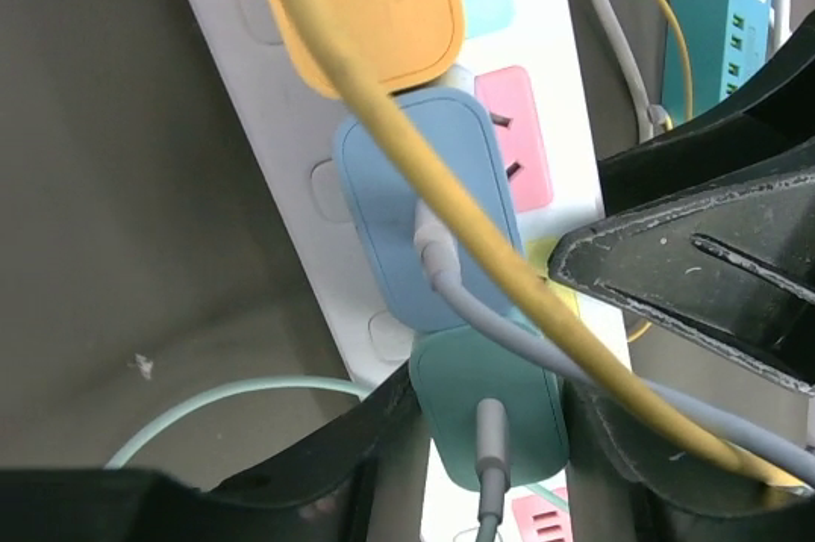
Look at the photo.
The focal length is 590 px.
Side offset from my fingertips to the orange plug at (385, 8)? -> 1.8 cm to the left
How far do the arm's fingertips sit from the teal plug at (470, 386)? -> 3.0 cm
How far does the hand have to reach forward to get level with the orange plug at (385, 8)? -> 1.2 cm
